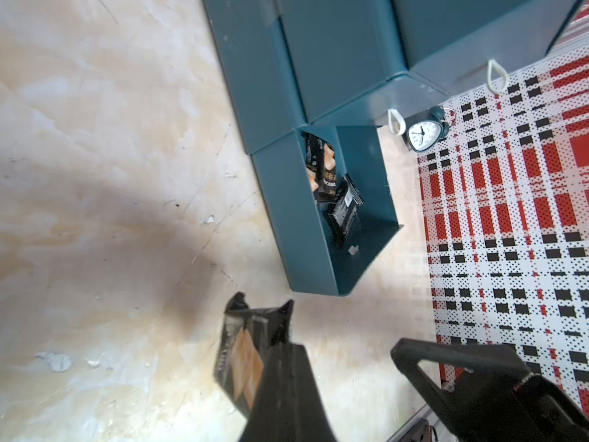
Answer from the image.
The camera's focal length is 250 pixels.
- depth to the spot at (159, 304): 167 millimetres
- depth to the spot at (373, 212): 374 millimetres
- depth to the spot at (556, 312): 544 millimetres
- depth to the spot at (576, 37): 587 millimetres
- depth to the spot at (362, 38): 149 millimetres
